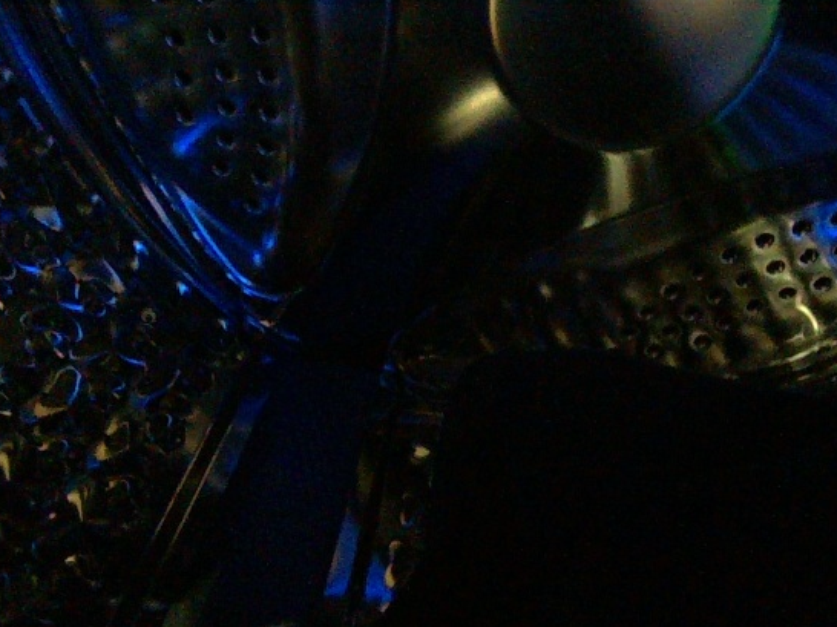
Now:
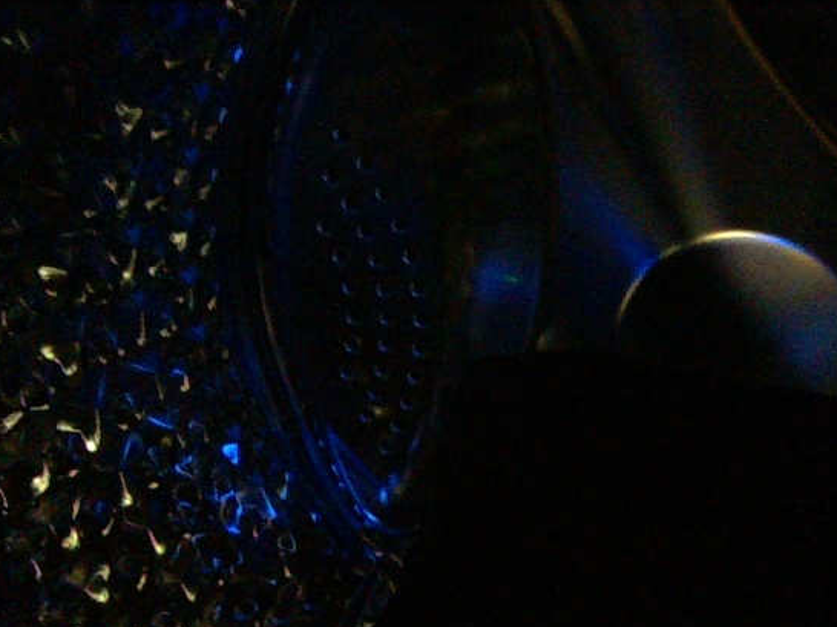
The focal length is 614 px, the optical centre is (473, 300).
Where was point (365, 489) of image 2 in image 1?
[236, 255]
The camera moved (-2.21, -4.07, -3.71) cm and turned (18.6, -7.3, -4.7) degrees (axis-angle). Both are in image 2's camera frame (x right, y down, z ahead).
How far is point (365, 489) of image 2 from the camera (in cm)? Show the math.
In image 1: (236, 255)
Lens distortion: small
Without the rotation = (236, 255) rotated by (-18.6, 7.3, 4.7) degrees = (314, 439)
Shift in x = 314 - 365 = -51 px
Pixels from centre = 314 - 473 = -159 px
Depth = (focal length * move right - pixels from centre * move ahead) / shift = (614 * (-2.21) - (-159) * (-3.71)) / (-51) = (-1356.94 - 589.89) / (-51) = -1946.83 / (-51) = 38.2 cm
